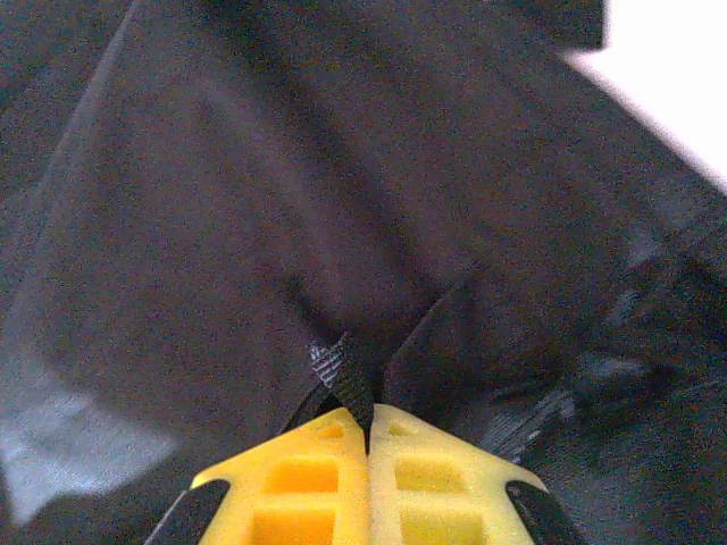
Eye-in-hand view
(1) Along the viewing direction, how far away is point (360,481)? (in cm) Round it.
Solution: 6 cm.
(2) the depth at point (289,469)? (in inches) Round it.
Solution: 3 in.
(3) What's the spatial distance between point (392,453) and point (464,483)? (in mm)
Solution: 12 mm.
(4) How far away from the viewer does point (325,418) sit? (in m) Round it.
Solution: 0.09 m.
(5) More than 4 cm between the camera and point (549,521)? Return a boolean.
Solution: True
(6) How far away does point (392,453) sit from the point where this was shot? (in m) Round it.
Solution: 0.07 m.
